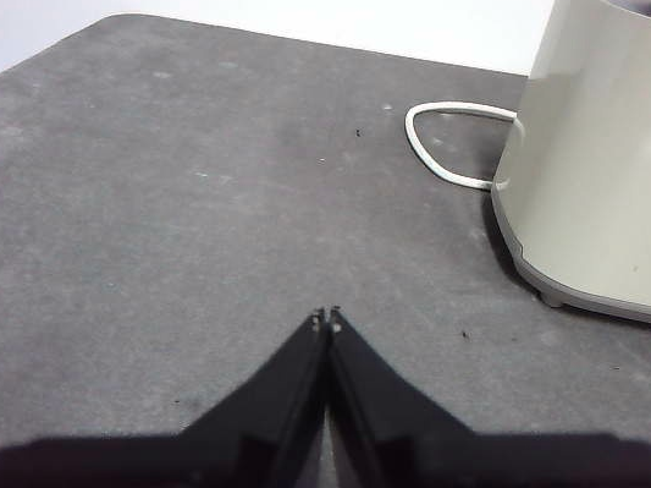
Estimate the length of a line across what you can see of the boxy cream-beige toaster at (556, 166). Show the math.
True span ≈ 18.2 cm
Opposite edges: (556, 0), (556, 305)
Apparent span = 305 - 0 = 305 px
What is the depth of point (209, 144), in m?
0.454
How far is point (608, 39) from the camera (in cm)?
26.8
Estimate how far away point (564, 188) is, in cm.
30.4
